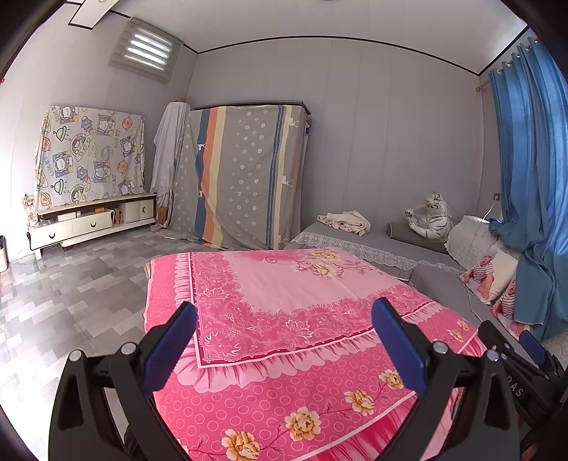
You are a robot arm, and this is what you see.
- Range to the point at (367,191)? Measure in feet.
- about 7.6 ft
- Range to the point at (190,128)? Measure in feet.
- about 7.5 ft
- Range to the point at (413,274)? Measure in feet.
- about 4.5 ft
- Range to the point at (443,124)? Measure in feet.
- about 6.0 ft
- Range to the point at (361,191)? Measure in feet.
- about 7.7 ft
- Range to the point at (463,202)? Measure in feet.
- about 6.4 ft
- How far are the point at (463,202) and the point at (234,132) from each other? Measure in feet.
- about 9.2 ft
